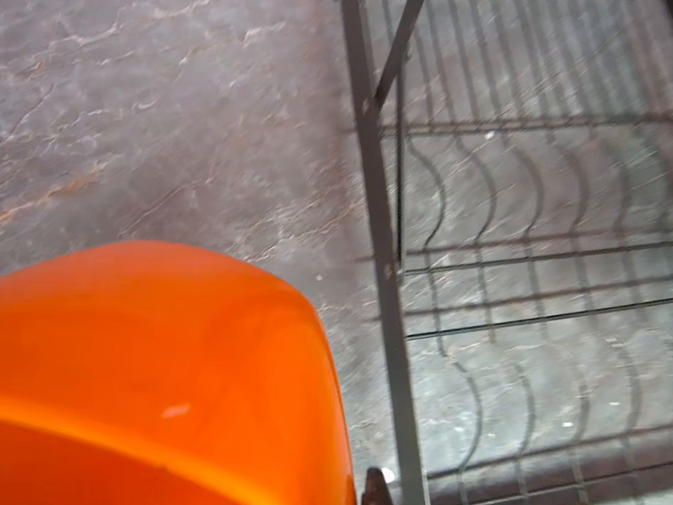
Need the camera-distance difference: point 506,351 minus the orange bowl at pixel 77,399. Use cm.
22.5 centimetres.
Which one is more distant from the lens: point 443,377 or point 466,0?
Point 466,0.
Give me the depth of point 98,20. Use cm.
31.8 centimetres.
How far is it from the orange bowl at pixel 77,399 over to point 506,351 in cm?
27.4 centimetres.
whether point 265,243 is farther from the viewer than point 671,20
Yes or no?
No.
How far away does point 427,168 sit from the point where this was shot in cm?
31.2 centimetres.
